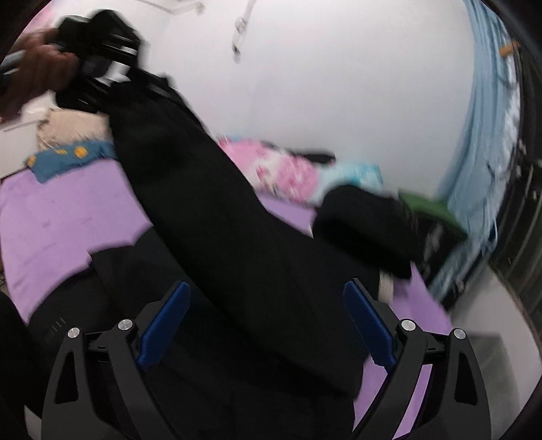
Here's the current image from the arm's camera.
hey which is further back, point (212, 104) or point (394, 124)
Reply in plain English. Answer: I'd go with point (212, 104).
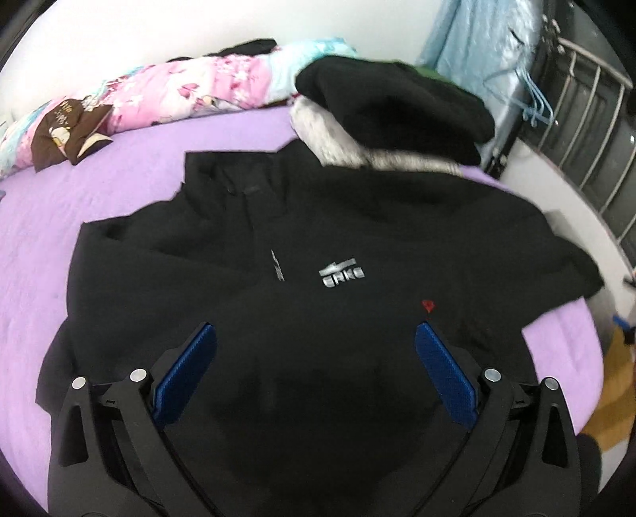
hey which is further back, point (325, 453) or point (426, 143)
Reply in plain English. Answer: I'd go with point (426, 143).
